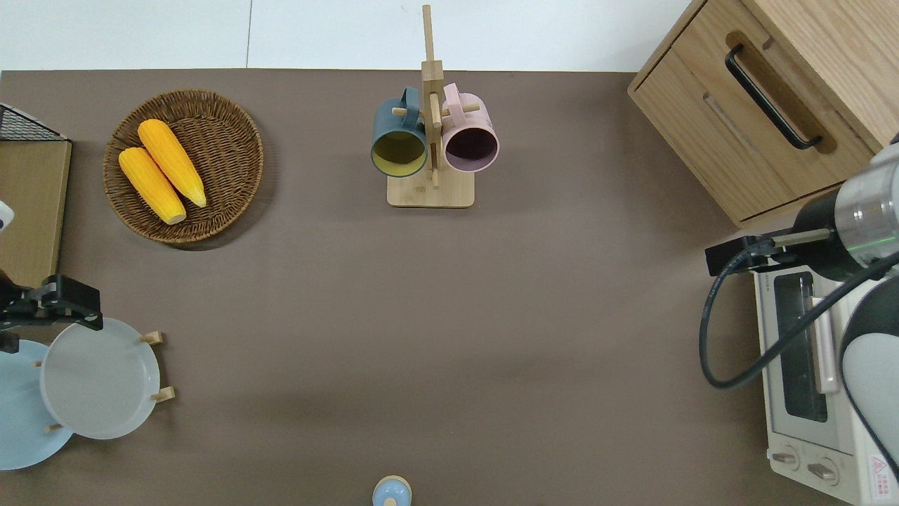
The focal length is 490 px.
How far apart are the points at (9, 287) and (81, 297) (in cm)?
5.7
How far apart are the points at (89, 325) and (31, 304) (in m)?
0.075
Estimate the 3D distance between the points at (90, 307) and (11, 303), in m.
0.063
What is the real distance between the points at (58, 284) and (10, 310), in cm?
4.5
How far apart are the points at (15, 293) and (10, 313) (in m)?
0.026
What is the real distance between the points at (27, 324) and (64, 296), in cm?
5.3
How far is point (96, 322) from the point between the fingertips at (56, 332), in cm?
5.2
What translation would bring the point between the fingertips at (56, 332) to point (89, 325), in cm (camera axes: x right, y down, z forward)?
4.9, -1.1, -1.6
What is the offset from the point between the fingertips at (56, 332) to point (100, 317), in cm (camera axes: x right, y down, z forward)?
5.1, -1.8, -0.1
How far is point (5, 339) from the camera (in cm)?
53.0
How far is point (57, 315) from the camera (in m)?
0.496
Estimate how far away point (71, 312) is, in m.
0.514
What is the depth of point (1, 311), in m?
0.438
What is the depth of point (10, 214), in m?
0.412
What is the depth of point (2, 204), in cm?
40.6
